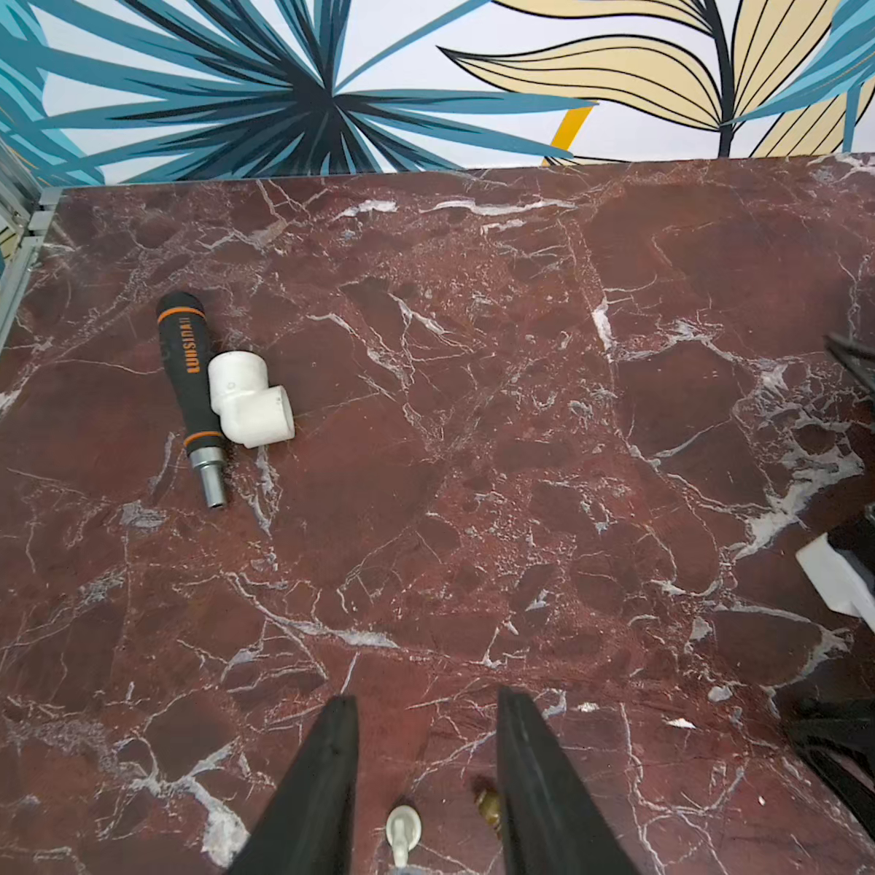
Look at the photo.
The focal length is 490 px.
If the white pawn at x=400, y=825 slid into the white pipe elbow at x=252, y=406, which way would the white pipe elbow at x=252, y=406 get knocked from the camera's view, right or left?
left

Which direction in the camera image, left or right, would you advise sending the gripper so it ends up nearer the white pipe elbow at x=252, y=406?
left

